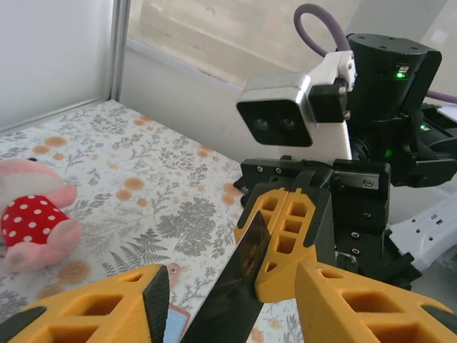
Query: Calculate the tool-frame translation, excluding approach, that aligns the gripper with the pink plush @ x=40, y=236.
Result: left: 24.5 cm, then down: 15.9 cm
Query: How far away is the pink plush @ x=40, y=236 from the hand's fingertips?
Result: about 36.5 cm
